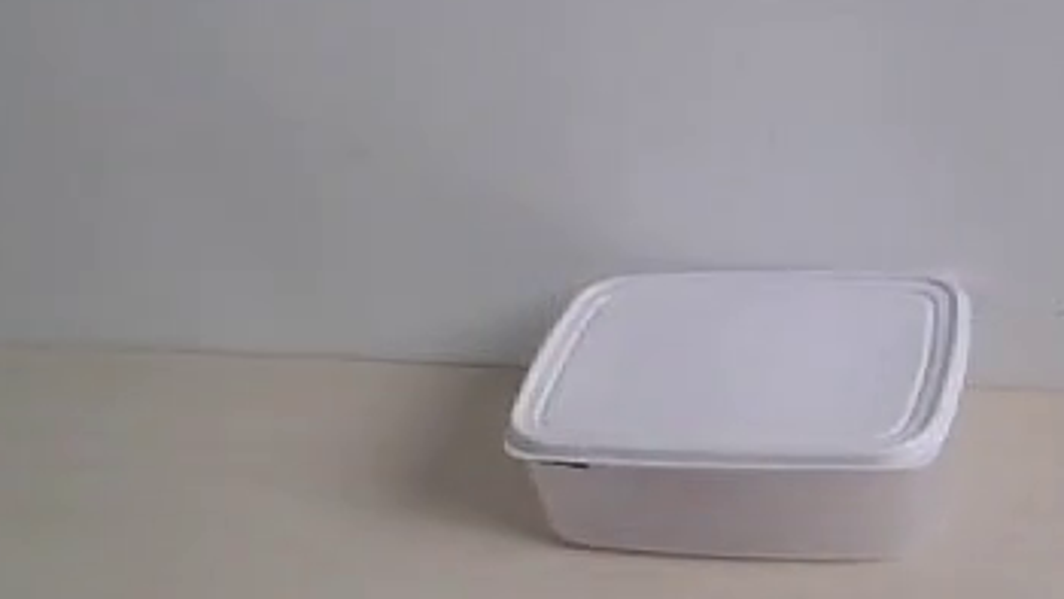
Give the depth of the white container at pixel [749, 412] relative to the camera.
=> 63.1 cm.
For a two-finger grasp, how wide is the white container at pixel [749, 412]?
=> 19.4 cm.
